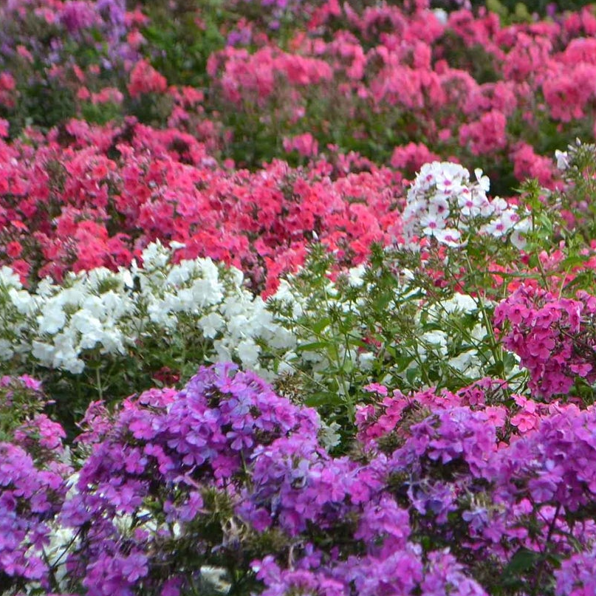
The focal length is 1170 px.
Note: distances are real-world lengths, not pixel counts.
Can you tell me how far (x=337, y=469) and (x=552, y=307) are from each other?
3.25 feet

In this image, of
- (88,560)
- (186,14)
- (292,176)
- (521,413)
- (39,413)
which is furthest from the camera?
(186,14)

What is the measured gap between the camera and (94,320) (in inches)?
151

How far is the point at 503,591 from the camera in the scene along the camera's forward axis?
2.29 metres

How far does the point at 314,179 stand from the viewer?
5.14m

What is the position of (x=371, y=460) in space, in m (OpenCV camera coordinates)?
(0.15, 0.33, 2.35)

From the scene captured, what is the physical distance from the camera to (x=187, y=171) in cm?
483

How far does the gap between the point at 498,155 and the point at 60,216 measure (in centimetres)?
226

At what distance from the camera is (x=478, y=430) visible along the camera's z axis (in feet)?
7.17

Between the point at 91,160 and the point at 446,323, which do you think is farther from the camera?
the point at 91,160

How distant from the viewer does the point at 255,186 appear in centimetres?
462

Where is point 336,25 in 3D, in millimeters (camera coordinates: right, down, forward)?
(280, -1980, 8599)

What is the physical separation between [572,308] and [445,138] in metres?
3.07

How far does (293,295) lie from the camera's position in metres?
3.61

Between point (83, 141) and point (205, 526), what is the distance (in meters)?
3.83

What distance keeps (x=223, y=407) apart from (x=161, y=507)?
13.2 inches

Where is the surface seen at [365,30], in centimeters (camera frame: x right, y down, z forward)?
(45, -179, 792)

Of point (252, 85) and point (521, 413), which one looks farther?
point (252, 85)

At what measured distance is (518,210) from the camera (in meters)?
3.80

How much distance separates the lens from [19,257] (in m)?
4.60

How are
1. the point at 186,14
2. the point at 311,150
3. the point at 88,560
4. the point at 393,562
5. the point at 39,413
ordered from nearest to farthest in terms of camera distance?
the point at 393,562, the point at 88,560, the point at 39,413, the point at 311,150, the point at 186,14

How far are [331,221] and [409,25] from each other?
146 inches
